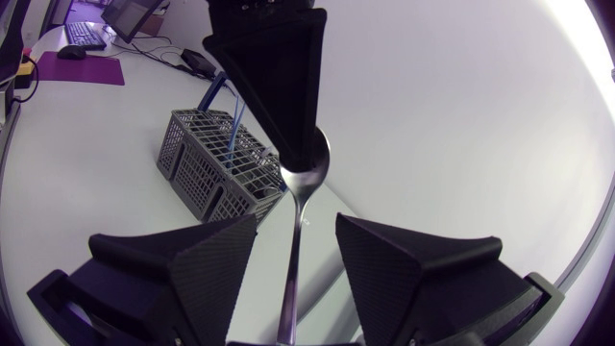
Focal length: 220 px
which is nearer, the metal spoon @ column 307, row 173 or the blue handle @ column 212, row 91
The nearer one is the metal spoon.
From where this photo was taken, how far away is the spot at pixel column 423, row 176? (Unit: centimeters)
The depth is 62.2 centimeters.
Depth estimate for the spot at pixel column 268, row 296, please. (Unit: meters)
0.289 meters from the camera.
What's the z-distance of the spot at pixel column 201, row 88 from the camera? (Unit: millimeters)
About 807 millimeters from the camera.
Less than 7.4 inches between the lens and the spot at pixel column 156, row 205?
No
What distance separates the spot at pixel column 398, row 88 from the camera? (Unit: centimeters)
It's about 64.2 centimeters away.
